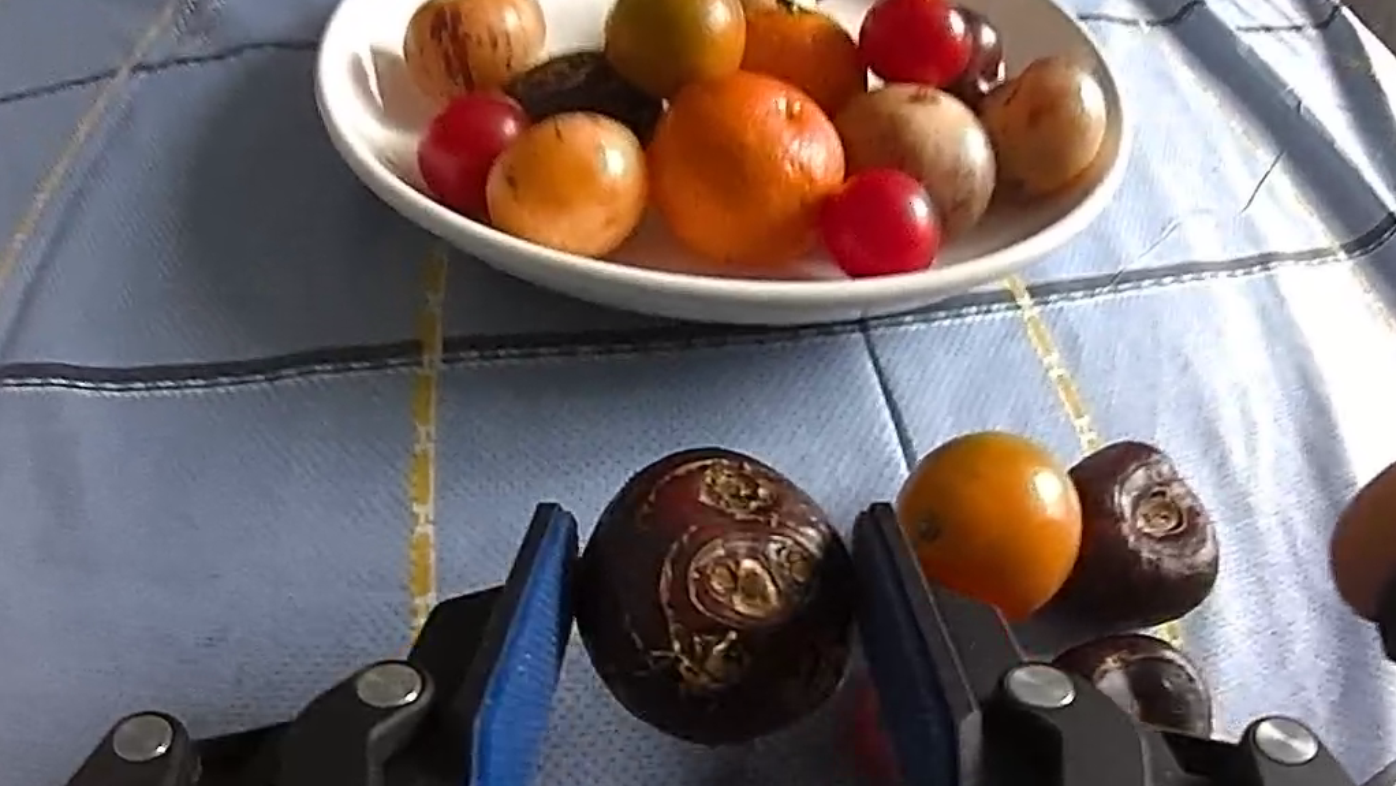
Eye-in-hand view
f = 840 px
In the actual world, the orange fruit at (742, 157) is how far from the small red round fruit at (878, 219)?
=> 1.3 inches
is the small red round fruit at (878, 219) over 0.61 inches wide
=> Yes
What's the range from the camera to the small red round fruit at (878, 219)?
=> 7.2 inches
